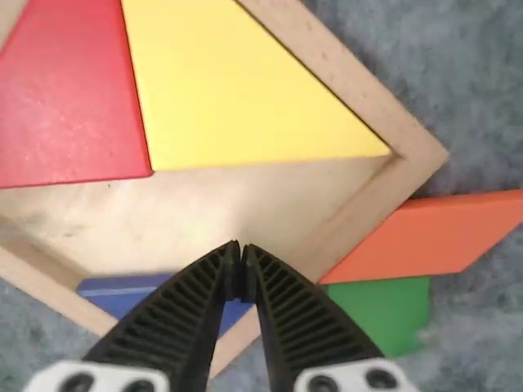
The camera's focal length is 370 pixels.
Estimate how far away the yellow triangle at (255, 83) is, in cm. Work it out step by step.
Physical size ≈ 3.9 cm
Endpoints: (251, 17), (261, 162)
Size in the image = √((261 − 251)² + (162 − 17)²) = 145 px
Depth = focal length × physical size ÷ size in the image = 370 × 3.9 ÷ 145 = 10.0 cm
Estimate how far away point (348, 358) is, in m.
0.080
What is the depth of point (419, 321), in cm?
12.8
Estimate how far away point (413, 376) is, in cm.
14.9
